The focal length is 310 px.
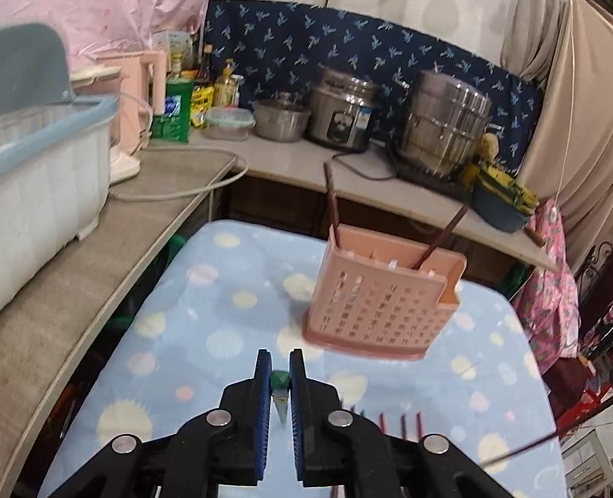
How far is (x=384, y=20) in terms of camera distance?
36.34 inches

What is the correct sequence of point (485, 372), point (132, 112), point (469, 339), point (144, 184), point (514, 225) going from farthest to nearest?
point (514, 225) → point (132, 112) → point (144, 184) → point (469, 339) → point (485, 372)

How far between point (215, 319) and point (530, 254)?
0.935 metres

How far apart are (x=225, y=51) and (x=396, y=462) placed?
1.383 meters

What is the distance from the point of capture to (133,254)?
1.179ft

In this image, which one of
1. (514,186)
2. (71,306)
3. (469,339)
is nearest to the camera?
(71,306)

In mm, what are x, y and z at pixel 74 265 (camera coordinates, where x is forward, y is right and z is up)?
(313, -294, -14)

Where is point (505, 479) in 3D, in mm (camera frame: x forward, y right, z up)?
(256, 274, -288)

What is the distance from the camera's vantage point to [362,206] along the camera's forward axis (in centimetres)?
83.7

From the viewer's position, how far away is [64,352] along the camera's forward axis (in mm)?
221

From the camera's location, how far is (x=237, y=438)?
0.065 meters

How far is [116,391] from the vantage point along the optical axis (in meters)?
0.263

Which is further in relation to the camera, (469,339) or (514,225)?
(514,225)

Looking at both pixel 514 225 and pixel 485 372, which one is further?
pixel 514 225

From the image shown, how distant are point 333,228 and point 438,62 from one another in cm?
109.1

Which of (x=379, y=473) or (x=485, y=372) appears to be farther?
(x=485, y=372)

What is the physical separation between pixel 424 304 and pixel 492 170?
0.838m

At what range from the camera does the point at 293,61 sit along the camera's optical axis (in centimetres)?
107.6

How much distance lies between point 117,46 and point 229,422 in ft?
3.035

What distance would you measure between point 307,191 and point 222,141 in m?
0.286

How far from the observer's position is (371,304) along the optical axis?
346mm

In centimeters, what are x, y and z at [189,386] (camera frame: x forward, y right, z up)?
(29.8, -12.7, -15.0)

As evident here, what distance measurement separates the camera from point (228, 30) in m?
1.006
